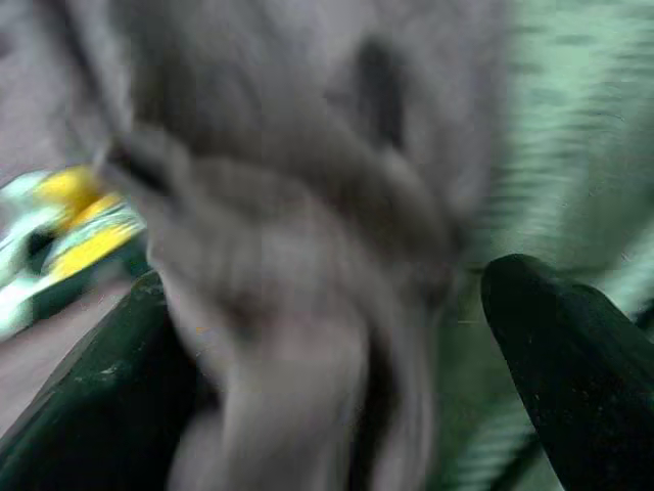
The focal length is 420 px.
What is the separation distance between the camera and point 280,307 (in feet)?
0.23

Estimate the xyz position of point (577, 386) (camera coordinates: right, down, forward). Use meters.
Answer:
(0.040, 0.023, 0.066)

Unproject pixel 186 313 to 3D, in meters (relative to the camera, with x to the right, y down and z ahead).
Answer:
(-0.024, 0.011, 0.069)

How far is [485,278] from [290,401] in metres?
0.06

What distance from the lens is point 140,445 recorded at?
6.5 centimetres

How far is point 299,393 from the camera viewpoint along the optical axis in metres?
0.07

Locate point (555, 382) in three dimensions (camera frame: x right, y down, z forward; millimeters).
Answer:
(39, 24, 72)

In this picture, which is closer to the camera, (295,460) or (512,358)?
(295,460)

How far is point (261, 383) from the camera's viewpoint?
65mm

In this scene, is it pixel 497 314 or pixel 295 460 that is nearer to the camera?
pixel 295 460

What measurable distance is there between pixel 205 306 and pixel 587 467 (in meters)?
0.07

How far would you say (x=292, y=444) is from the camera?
0.213 ft

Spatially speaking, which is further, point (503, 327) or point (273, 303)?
point (503, 327)

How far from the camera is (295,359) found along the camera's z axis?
2.64 inches

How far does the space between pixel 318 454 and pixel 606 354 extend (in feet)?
0.15

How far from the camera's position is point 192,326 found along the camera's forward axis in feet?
0.23

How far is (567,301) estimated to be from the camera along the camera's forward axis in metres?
0.07

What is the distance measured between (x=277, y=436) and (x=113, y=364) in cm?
2.7

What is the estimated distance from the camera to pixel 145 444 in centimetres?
6.6
